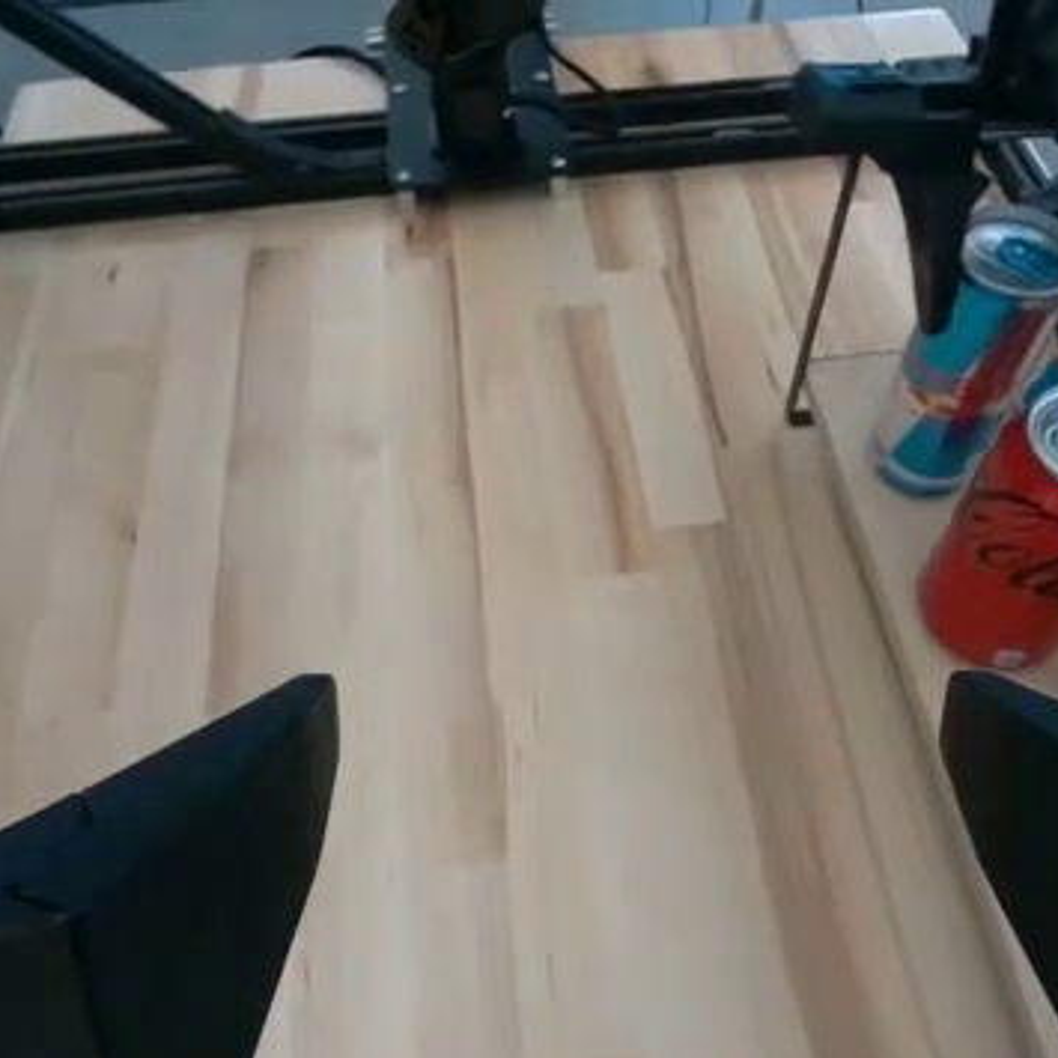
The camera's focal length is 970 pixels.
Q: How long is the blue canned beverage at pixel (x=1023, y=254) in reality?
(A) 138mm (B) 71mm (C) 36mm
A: (A) 138mm
